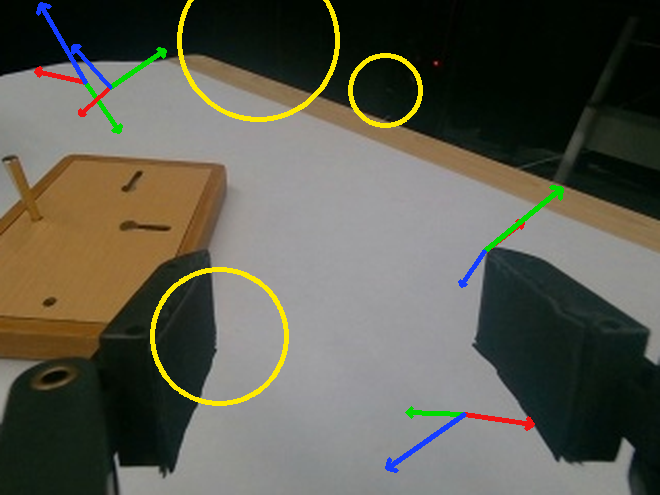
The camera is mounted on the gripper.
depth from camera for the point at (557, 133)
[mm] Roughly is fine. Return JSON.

{"result_mm": 1898}

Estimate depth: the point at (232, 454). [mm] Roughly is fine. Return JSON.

{"result_mm": 182}

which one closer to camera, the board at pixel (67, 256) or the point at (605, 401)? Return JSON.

{"result": "point at (605, 401)"}

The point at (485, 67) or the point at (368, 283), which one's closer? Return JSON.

{"result": "point at (368, 283)"}

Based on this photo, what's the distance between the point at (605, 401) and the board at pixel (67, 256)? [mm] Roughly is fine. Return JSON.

{"result_mm": 249}

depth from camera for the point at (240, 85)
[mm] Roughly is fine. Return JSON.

{"result_mm": 572}

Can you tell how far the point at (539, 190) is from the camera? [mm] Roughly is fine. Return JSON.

{"result_mm": 421}

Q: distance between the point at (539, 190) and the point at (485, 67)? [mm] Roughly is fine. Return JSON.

{"result_mm": 1654}

